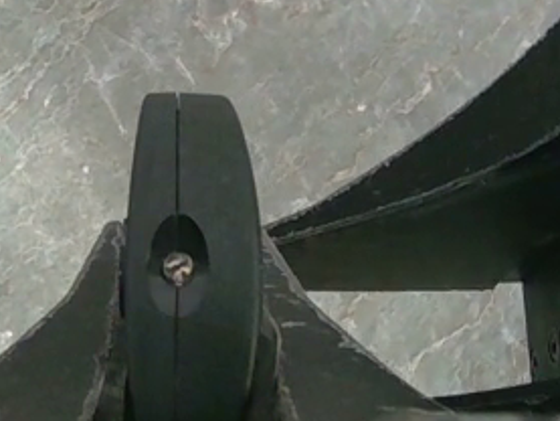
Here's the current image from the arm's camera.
Q1. Give the depth of the point at 275,320 relative to the camera. Measure in centimeters. Format: JSON
A1. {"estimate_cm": 10.6}

Q2. Give the depth of the remote control at 193,164 relative to the camera. Measure in centimeters. Format: JSON
A2. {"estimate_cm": 8.7}

Q3. Give the depth of the point at 9,233 relative to the camera. Measure in centimeters. Format: JSON
A3. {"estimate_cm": 27.9}

Q4. Give the depth of the point at 77,19 relative to the camera. Measure in centimeters. Format: JSON
A4. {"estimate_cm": 31.2}

